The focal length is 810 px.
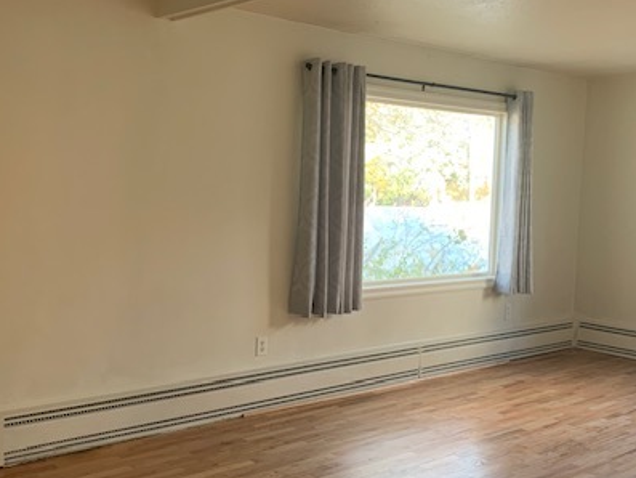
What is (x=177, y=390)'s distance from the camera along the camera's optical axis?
14.8 feet

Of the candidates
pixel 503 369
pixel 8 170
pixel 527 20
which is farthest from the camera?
pixel 503 369

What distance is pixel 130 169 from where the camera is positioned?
4248 millimetres

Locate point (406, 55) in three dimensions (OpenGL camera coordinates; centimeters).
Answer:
(60, 125, -555)

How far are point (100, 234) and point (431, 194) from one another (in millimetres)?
2703

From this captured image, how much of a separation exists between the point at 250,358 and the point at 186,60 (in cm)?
178

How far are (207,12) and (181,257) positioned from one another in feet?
4.38

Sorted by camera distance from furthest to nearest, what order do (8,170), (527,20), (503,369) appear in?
(503,369) → (527,20) → (8,170)

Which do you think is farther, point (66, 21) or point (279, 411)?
point (279, 411)

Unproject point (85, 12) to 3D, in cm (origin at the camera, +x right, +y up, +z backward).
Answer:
(-115, 113, -403)

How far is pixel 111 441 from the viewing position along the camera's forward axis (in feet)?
13.9

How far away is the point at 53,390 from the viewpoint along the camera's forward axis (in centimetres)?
406

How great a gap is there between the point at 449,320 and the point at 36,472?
3314 mm

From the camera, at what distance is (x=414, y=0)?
417 cm

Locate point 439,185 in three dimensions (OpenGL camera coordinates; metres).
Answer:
(0.91, 0.40, -6.06)

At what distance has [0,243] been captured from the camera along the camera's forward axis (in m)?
3.83

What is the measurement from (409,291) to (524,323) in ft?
5.05

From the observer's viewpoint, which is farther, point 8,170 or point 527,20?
point 527,20

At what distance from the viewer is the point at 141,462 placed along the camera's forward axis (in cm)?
398

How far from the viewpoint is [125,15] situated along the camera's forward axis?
4.16 metres

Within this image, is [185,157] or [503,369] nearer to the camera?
[185,157]

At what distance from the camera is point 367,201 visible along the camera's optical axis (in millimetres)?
5550

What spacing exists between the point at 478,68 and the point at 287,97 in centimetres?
186
